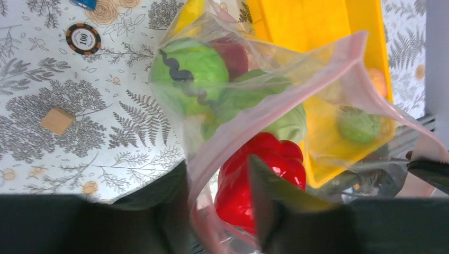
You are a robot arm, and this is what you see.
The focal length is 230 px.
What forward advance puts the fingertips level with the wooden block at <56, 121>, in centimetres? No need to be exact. 10cm ahead.
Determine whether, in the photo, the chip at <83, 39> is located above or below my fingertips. The chip at <83, 39> appears above the fingertips in the photo.
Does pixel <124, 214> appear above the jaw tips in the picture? No.
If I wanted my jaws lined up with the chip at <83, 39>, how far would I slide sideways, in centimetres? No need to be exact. It's 19cm left.
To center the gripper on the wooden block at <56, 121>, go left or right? The answer is left.
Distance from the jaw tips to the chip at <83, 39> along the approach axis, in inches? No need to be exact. 8in.
